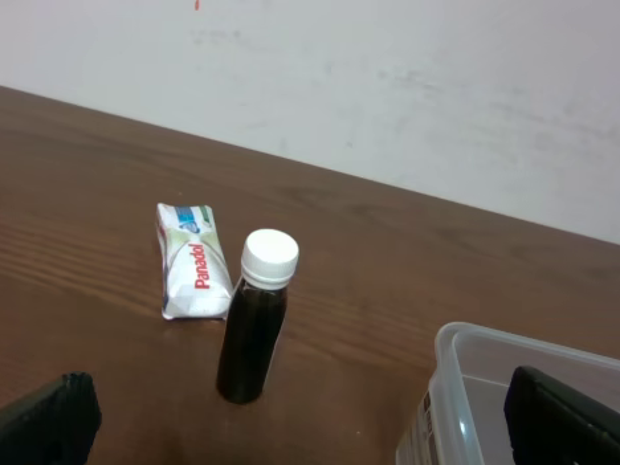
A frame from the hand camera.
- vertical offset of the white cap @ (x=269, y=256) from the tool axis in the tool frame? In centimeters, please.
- It's 3.3 cm down.
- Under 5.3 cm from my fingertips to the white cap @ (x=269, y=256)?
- No.
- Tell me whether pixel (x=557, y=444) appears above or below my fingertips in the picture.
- Pixel (x=557, y=444) appears below the fingertips in the picture.
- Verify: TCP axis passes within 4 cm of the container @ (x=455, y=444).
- No.
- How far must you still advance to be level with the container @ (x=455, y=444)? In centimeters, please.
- The container @ (x=455, y=444) is 4.0 cm ahead.
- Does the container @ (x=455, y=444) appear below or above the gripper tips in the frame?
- The container @ (x=455, y=444) appears below the gripper tips in the frame.
